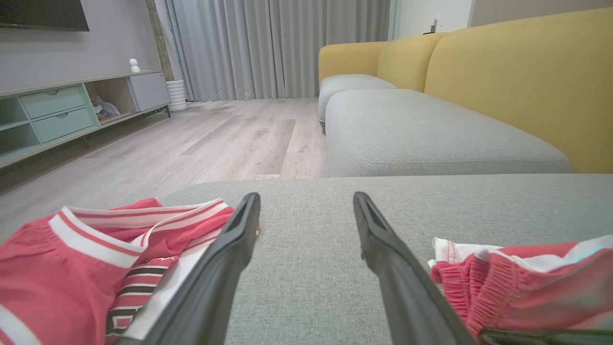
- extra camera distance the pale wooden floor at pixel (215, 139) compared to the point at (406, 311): 1.8 metres
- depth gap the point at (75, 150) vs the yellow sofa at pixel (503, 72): 1.0 metres
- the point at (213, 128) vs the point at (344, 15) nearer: the point at (213, 128)
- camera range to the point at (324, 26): 3.1 metres
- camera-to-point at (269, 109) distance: 2.8 metres
